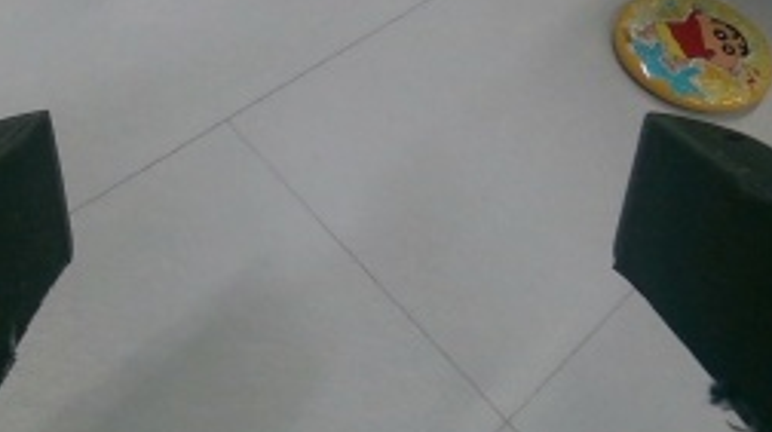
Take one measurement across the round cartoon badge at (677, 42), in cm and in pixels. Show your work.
True size ≈ 4.3 cm
Endpoints: (620, 14), (768, 88)
Size in pixels = √((768 − 620)² + (88 − 14)²) = 165 px
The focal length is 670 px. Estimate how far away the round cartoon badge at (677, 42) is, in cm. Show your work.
Distance = focal length × true size / size in pixels = 670 × 4.3 / 165 = 17.5 cm
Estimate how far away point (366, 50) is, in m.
0.179
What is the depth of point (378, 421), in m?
0.131
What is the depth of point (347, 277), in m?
0.146
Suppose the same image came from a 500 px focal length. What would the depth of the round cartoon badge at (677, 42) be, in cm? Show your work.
Distance = focal length × true size / size in pixels = 500 × 4.3 / 165 = 13.0 cm
